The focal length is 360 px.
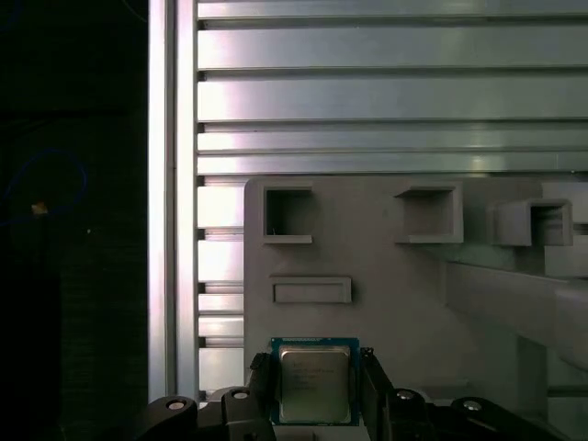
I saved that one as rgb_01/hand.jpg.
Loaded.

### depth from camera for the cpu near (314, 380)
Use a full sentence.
Relative to the camera, the cpu near (314, 380) sits at a depth of 0.148 m.

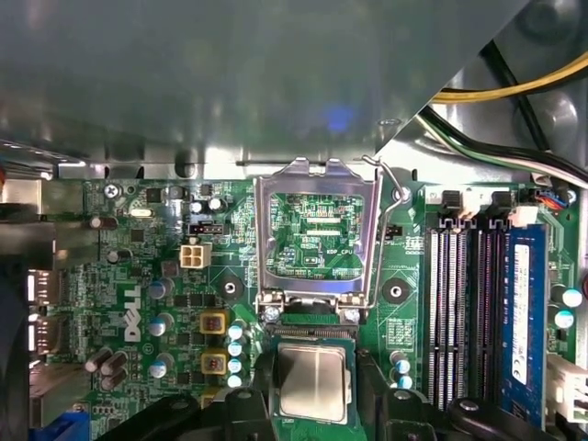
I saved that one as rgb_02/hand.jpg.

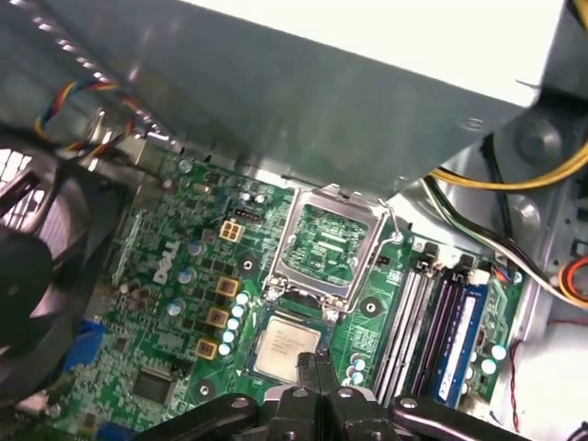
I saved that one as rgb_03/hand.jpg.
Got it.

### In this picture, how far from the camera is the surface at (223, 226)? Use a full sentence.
The range from the camera to the surface at (223, 226) is 0.204 m.

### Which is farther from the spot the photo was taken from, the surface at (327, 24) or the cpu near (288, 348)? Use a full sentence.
Of the surface at (327, 24) and the cpu near (288, 348), the one sitting further away is the cpu near (288, 348).

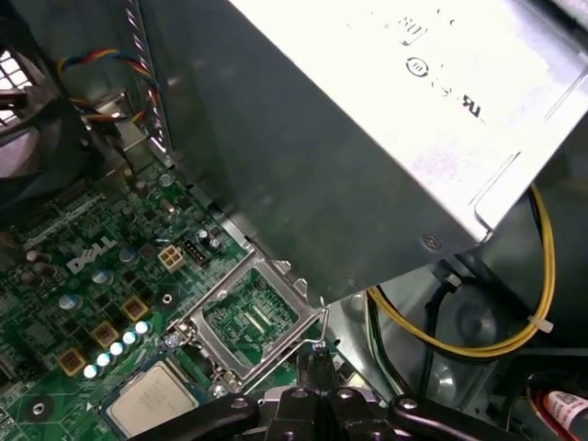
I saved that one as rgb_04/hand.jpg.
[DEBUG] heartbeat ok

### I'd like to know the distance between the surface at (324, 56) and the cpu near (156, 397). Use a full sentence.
The distance of the surface at (324, 56) from the cpu near (156, 397) is about 0.172 m.

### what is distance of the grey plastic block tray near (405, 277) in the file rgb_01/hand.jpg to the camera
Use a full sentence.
From where the picture was taken, the grey plastic block tray near (405, 277) in the file rgb_01/hand.jpg is about 0.261 m away.

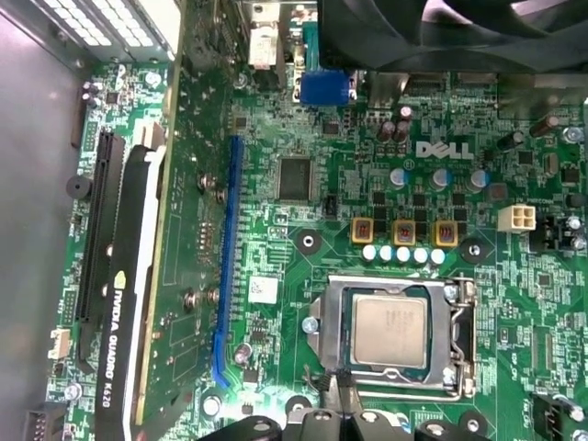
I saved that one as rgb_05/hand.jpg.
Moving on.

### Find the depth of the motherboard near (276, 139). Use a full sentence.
The z-distance from the camera to the motherboard near (276, 139) is 0.177 m.

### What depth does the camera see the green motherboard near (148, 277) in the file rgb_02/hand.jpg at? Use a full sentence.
The range from the camera to the green motherboard near (148, 277) in the file rgb_02/hand.jpg is 0.169 m.

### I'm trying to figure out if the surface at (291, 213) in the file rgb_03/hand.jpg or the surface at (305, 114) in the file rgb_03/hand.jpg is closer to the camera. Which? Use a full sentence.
The surface at (291, 213) in the file rgb_03/hand.jpg and the surface at (305, 114) in the file rgb_03/hand.jpg differ in depth, and the closer of them is the surface at (305, 114) in the file rgb_03/hand.jpg.

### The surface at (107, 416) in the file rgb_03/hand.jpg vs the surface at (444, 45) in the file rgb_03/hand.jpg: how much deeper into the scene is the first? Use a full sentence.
With the surface at (444, 45) in the file rgb_03/hand.jpg set to zero depth, the surface at (107, 416) in the file rgb_03/hand.jpg sits at 0.132 m.

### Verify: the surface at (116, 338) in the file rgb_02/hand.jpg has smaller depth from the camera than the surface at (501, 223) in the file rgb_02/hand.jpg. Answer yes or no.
No

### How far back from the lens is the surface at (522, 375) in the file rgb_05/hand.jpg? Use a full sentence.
Along the camera's viewing axis, the surface at (522, 375) in the file rgb_05/hand.jpg is 0.157 m out.

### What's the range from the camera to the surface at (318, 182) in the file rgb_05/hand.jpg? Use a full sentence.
The surface at (318, 182) in the file rgb_05/hand.jpg sits 0.173 m from the camera.

